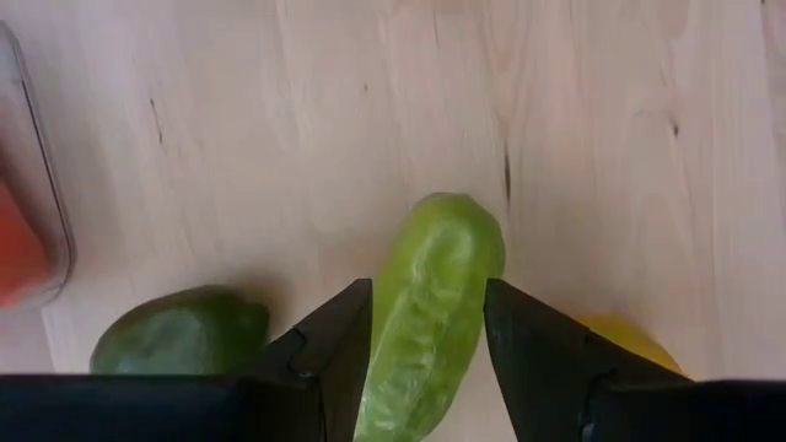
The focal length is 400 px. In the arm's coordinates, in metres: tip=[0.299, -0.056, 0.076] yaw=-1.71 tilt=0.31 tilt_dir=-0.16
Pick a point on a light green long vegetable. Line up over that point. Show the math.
Light green long vegetable: at (429, 306)
Going straight down, the gripper lands at: (423, 272)
Gap right in the image ≈ 0.002 m
Gap up in the image ≈ -0.013 m
Image right, in the arm's axes = (cos(yaw), sin(yaw)) = (cos(-1.71), sin(-1.71)) = (-0.139, -0.990)
Image up, in the arm's axes = (-sin(yaw), cos(yaw)) = (0.990, -0.139)
Move = gap right × image right + gap up × image up = 0.002 × (-0.139, -0.990) + (-0.013) × (0.990, -0.139) = (-0.013, 0.000) m
Target = tip + move = (0.299, -0.056) + (-0.013, 0.000) = (0.286, -0.056) m
Distance to move = √((-0.013)² + 0.000²) = 0.013 m
Lined up to begin with (within 0.02 m)? 0.013 < 0.02, so yes
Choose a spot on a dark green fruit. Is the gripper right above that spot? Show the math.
Dark green fruit: at (184, 332)
Going straight down, the gripper lands at: (423, 272)
Gap right in the image ≈ -0.092 m
Gap up in the image ≈ -0.024 m
Image right, in the arm's axes = (cos(yaw), sin(yaw)) = (cos(-1.71), sin(-1.71)) = (-0.139, -0.990)
Image up, in the arm's axes = (-sin(yaw), cos(yaw)) = (0.990, -0.139)
Move = gap right × image right + gap up × image up = -0.092 × (-0.139, -0.990) + (-0.024) × (0.990, -0.139) = (-0.011, 0.094) m
Target = tip + move = (0.299, -0.056) + (-0.011, 0.094) = (0.288, 0.038) m
Distance to move = √((-0.011)² + 0.094²) = 0.095 m
Lined up (within 0.02 m)? 0.095 ≥ 0.02, so no
